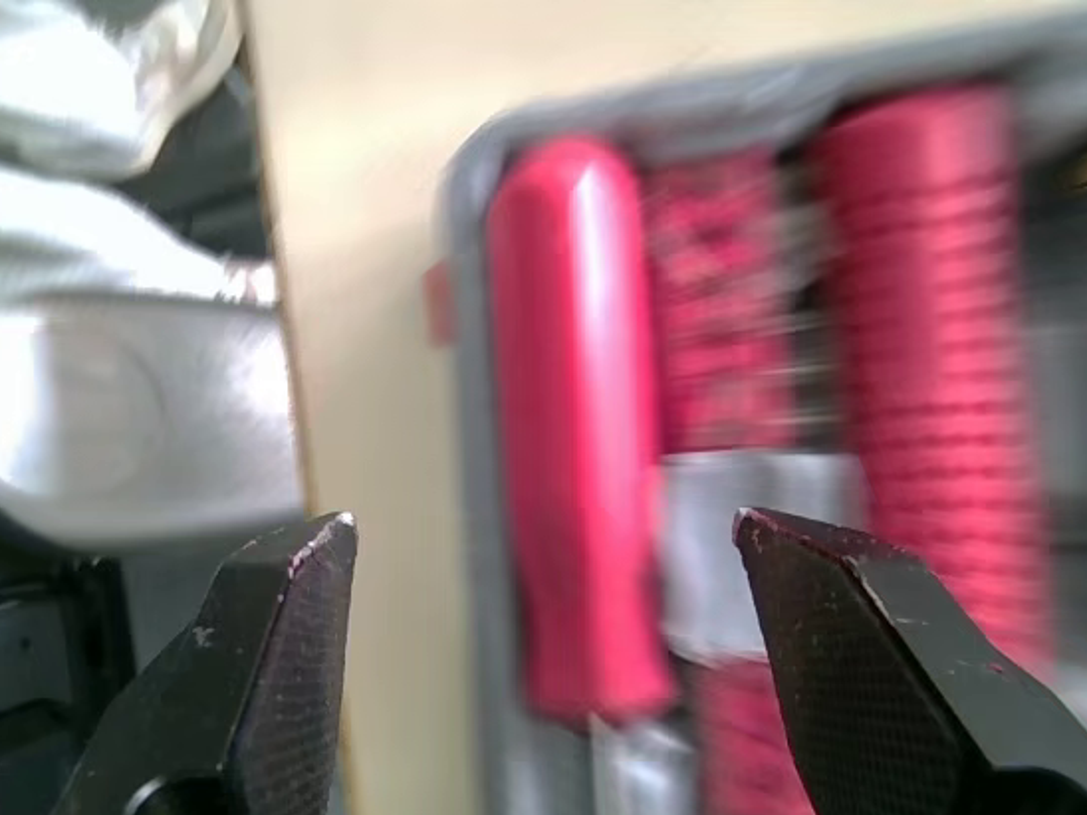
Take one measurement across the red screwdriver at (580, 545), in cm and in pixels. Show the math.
Actual span ≈ 2.3 cm
Endpoints: (515, 550), (656, 541)
Span in pixels = √((656 - 515)² + (550 - 541)²) = 141 px
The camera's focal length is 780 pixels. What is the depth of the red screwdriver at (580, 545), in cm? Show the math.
Depth = focal length × actual span / span in pixels = 780 × 2.3 / 141 = 12.7 cm
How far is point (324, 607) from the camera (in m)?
0.084
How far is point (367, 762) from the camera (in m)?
0.159
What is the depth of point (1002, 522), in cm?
11.6
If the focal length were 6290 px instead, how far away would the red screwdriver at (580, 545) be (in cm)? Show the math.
Depth = focal length × actual span / span in pixels = 6290 × 2.3 / 141 = 102.6 cm
